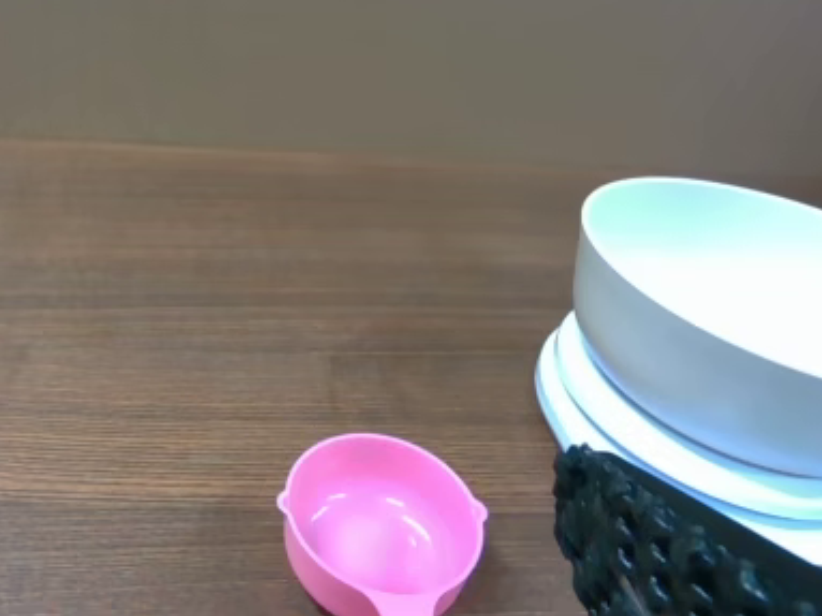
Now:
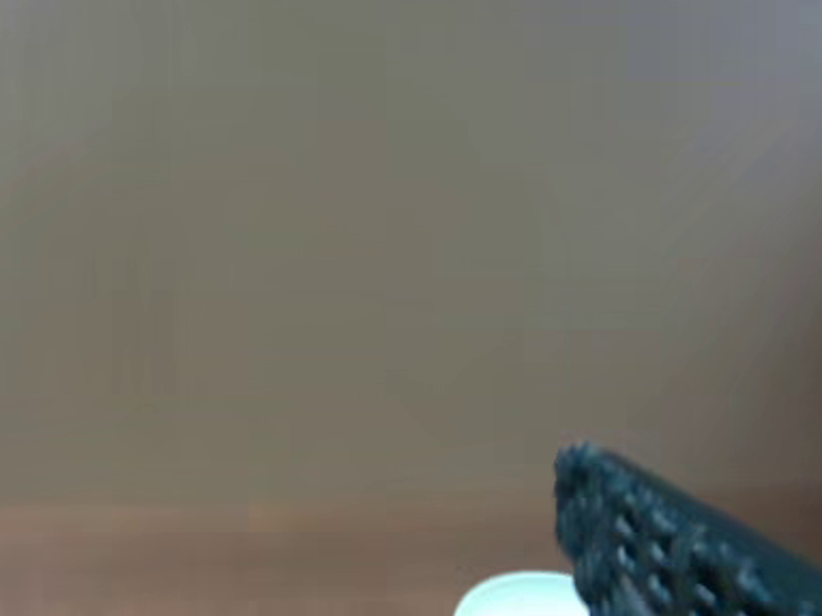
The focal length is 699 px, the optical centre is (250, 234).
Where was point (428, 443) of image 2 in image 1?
[519, 61]
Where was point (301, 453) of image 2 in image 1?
[366, 61]
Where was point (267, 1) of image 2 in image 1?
out of view
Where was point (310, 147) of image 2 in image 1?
out of view
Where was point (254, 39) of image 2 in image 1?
out of view
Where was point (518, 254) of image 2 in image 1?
out of view
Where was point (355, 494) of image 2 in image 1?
[423, 118]
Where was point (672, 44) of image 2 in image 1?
out of view
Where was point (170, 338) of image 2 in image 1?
out of view
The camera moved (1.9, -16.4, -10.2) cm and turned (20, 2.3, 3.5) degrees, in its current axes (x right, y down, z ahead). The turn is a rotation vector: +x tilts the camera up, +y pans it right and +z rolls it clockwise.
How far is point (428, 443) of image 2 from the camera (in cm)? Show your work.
Match in image 1: (519, 61)
Lens distortion: small
Without the rotation = (519, 61) rotated by (-20, -2.3, -3.5) degrees = (477, 295)
Disparity in y = 295 - 443 = -148 px
Pixels from centre = 295 - 234 = 61 px
Depth = (focal length × move down - pixels from centre × move ahead) / disparity = (699 × (-16.4) - 61 × (-10.2)) / (-148) = (-11463.6 - (-622.2)) / (-148) = -10841.4 / (-148) = 73.3 cm
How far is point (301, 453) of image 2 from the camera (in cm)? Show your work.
Match in image 1: (366, 61)
Lens distortion: small
Without the rotation = (366, 61) rotated by (-20, -2.3, -3.5) degrees = (331, 303)
Disparity in y = 303 - 453 = -150 px
Pixels from centre = 303 - 234 = 69 px
Depth = (focal length × move down - pixels from centre × move ahead) / disparity = (699 × (-16.4) - 69 × (-10.2)) / (-150) = (-11463.6 - (-703.8)) / (-150) = -10759.8 / (-150) = 71.7 cm
